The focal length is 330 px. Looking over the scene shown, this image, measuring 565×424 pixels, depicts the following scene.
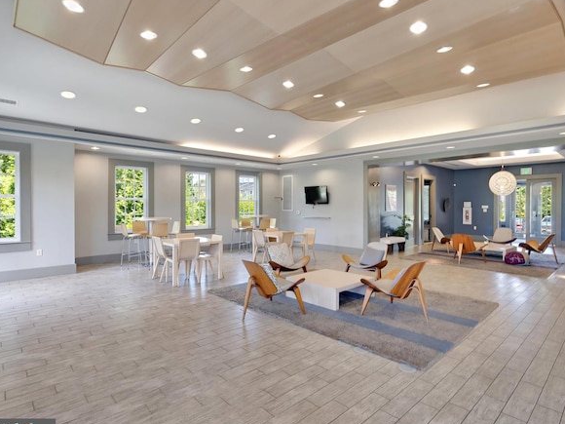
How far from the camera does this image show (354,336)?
11.0ft

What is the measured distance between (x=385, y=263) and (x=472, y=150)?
389 centimetres

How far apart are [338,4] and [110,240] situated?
7.40 metres

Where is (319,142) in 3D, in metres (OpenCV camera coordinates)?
(1.04, -1.97, 9.27)

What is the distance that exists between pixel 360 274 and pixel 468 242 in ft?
11.7

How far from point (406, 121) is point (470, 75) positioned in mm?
2701

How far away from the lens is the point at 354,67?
14.0ft

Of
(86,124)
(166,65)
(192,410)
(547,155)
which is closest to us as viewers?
(192,410)

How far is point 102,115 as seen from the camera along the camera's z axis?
20.0 ft

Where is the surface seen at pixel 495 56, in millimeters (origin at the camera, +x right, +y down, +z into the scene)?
(2610, -1910, 3934)

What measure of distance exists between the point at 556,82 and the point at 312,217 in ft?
21.7

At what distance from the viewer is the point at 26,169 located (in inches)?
245

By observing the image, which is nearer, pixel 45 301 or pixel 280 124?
pixel 45 301

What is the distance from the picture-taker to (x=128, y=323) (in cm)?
392

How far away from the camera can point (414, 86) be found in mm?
4928

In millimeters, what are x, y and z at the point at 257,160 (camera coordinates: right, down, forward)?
(-716, -1509, 9582)

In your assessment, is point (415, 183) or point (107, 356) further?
point (415, 183)

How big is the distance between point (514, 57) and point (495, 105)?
233 centimetres

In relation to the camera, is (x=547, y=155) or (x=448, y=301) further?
(x=547, y=155)

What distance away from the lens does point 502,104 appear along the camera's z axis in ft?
19.5

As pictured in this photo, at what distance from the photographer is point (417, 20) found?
317cm

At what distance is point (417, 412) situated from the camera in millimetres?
2172

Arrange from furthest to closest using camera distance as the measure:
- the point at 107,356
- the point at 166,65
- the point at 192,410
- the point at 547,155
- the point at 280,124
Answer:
1. the point at 547,155
2. the point at 280,124
3. the point at 166,65
4. the point at 107,356
5. the point at 192,410
